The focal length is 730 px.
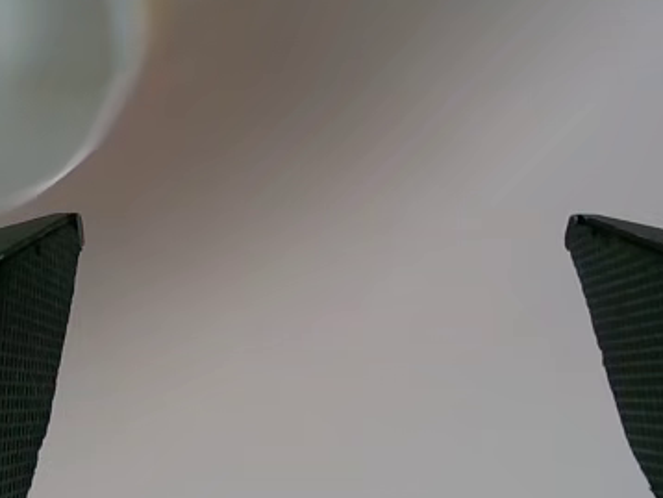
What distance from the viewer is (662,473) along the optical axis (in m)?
0.09

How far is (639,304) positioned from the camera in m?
0.09

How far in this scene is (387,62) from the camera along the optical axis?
0.689 feet

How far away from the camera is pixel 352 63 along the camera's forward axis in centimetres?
20.9

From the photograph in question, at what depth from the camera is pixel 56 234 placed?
0.09 metres

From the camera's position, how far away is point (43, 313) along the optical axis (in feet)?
0.28

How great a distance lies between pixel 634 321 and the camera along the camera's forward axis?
0.311 feet

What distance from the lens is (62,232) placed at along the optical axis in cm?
9.3

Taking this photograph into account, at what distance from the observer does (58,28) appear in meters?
0.20
